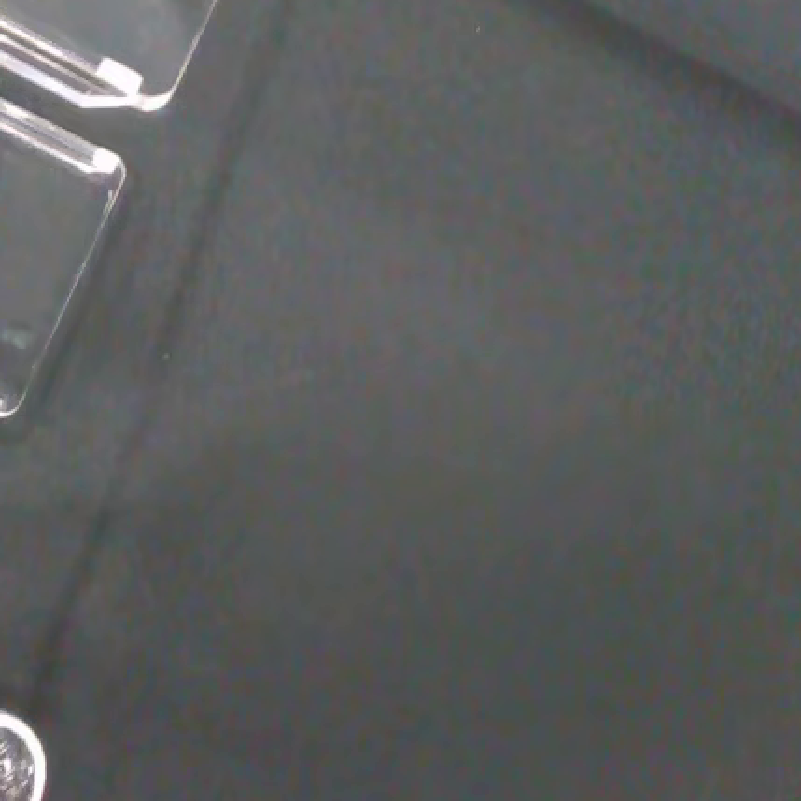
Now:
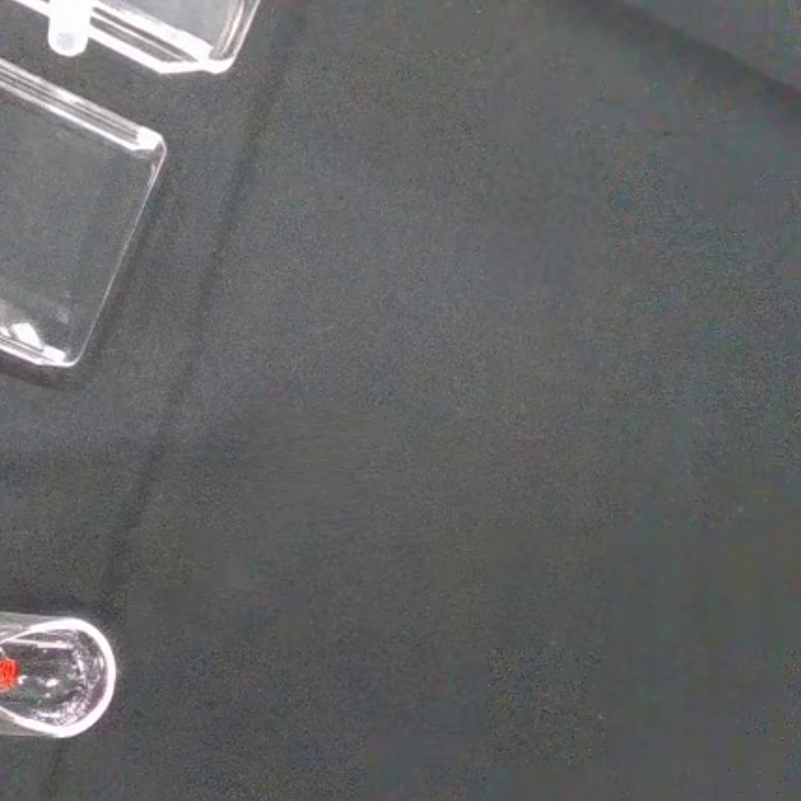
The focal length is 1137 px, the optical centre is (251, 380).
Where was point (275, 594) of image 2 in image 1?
[235, 679]
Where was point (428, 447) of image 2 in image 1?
[412, 511]
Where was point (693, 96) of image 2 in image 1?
[711, 126]
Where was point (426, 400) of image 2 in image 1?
[411, 458]
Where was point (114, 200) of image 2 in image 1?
[66, 229]
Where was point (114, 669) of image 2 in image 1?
[45, 769]
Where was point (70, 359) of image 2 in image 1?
[7, 408]
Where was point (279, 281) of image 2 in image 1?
[249, 322]
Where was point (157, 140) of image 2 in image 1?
[116, 163]
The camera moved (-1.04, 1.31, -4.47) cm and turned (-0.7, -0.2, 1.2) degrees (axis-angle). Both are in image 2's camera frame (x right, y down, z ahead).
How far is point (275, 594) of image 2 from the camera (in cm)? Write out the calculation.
In image 1: (235, 679)
Lens distortion: small
Without the rotation = (235, 679) rotated by (0.7, 0.2, -1.2) degrees = (245, 664)
Shift in y = 664 - 594 = 70 px
Pixels from centre = 664 - 380 = 284 px
Depth = (focal length * move down - pixels from centre * move ahead) / shift = (1137 * 1.31 - 284 * (-4.47)) / 70 = (1489.47 - (-1269.48)) / 70 = 2758.95 / 70 = 39.4 cm
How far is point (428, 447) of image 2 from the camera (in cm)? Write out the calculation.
In image 1: (412, 511)
Lens distortion: small
Without the rotation = (412, 511) rotated by (0.7, 0.2, -1.2) degrees = (418, 494)
Shift in y = 494 - 447 = 47 px
Pixels from centre = 494 - 380 = 114 px
Depth = (focal length * move down - pixels from centre * move ahead) / shift = (1137 * 1.31 - 114 * (-4.47)) / 47 = (1489.47 - (-509.58)) / 47 = 1999.05 / 47 = 42.5 cm
